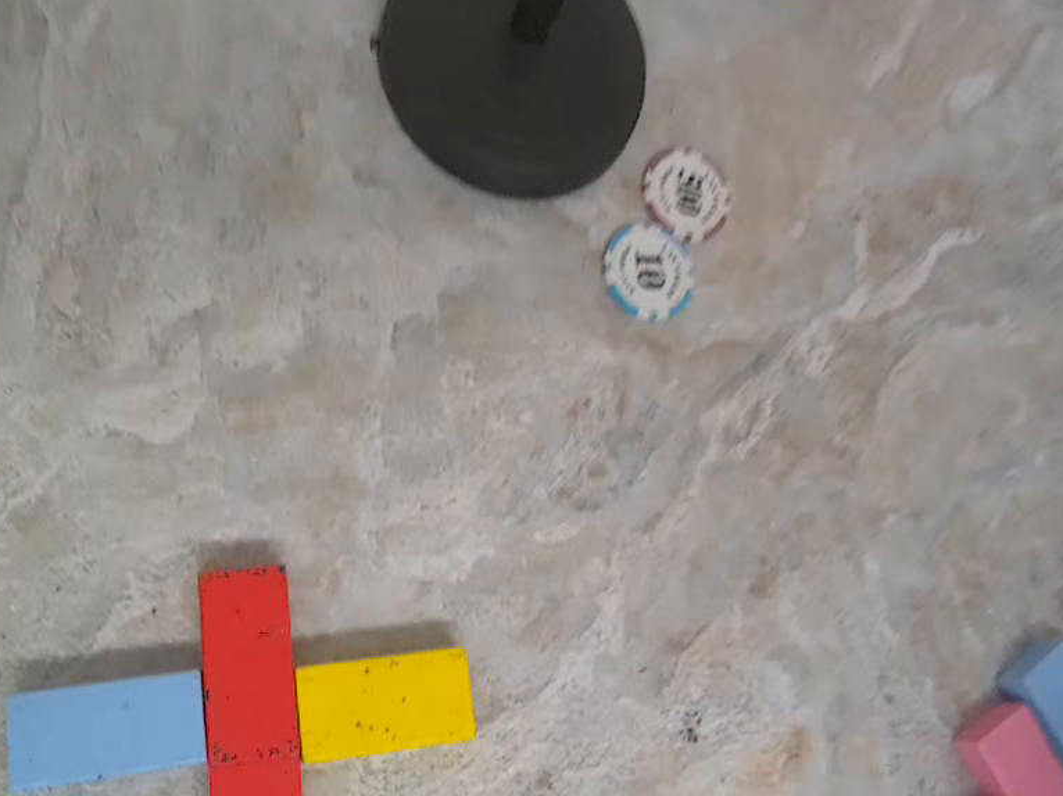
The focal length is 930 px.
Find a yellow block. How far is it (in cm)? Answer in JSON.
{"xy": [394, 703], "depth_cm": 30.9}
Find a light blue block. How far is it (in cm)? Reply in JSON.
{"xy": [1051, 681], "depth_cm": 36.4}
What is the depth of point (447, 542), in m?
0.337
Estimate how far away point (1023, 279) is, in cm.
41.2
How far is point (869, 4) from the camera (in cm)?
42.3
